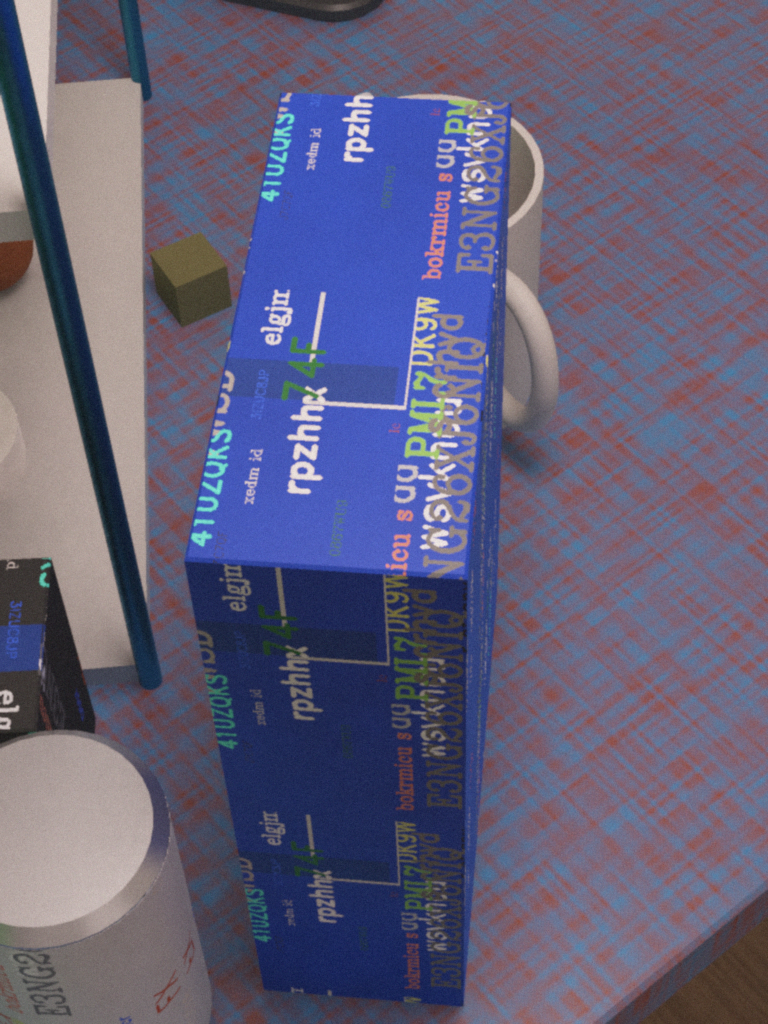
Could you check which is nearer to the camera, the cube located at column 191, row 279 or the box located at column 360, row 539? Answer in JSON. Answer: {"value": "box"}
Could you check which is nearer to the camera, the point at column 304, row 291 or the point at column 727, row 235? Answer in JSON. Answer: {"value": "point at column 304, row 291"}
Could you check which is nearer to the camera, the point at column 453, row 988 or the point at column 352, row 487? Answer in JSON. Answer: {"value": "point at column 352, row 487"}
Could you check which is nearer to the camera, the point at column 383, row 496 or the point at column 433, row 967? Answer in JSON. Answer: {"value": "point at column 383, row 496"}
